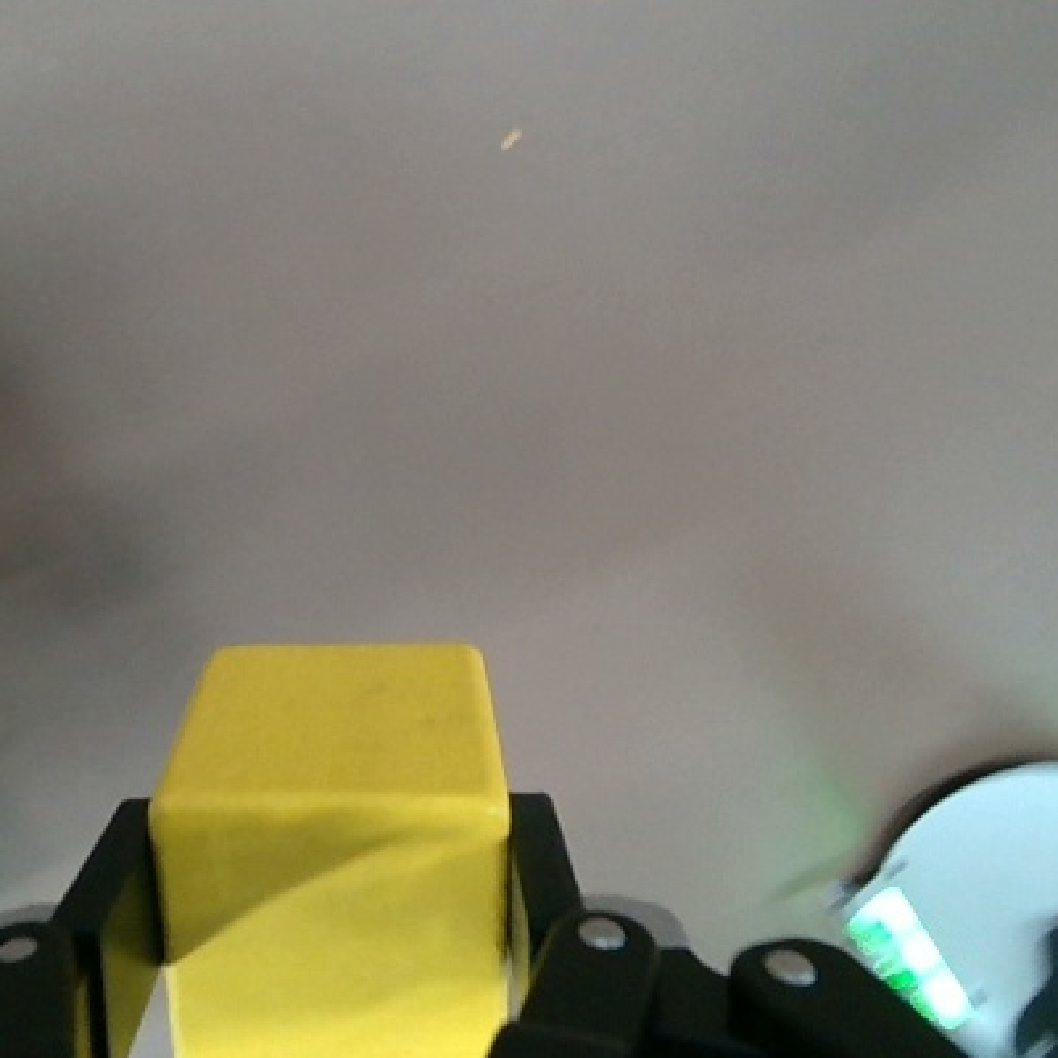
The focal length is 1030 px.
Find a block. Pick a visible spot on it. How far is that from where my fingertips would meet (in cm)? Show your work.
Where the fingertips would meet: at (335, 845), depth ≈ 16.4 cm
Block: at (328, 813), depth ≈ 13.6 cm
Ahead = object depth − fingertip depth = 13.6 − 16.4 = -2.8 cm
Right of the fingertips ≈ 0.1 cm
Down from the fingertips ≈ -1.4 cm
Distance = √(ahead² + right² + down²) = √((-2.8)² + 0.1² + (-1.4)²) = 3.1 cm
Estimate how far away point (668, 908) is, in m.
0.62
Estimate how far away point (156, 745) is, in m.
0.52
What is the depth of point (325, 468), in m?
0.46
